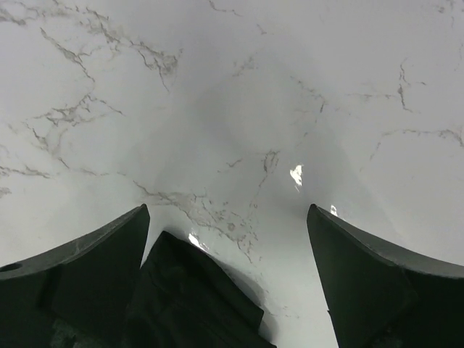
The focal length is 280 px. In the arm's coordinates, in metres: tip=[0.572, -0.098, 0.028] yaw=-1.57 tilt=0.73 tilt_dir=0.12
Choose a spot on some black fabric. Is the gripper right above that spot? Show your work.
Black fabric: at (185, 304)
Going straight down, the gripper lands at: (228, 209)
Gap right in the image: about -0.027 m
Gap up in the image: about -0.059 m
Image right, in the arm's axes = (cos(yaw), sin(yaw)) = (cos(-1.57), sin(-1.57)) = (0.001, -1.000)
Image up, in the arm's axes = (-sin(yaw), cos(yaw)) = (1.000, 0.001)
Move = gap right * image right + gap up * image up = -0.027 * (0.001, -1.000) + (-0.059) * (1.000, 0.001) = (-0.059, 0.027) m
Goal = tip + move = (0.572, -0.098) + (-0.059, 0.027) = (0.513, -0.071) m
Distance to move = sqrt((-0.059)^2 + 0.027^2) = 0.065 m
Lined up (within 0.02 m)? 0.065 >= 0.02, so no
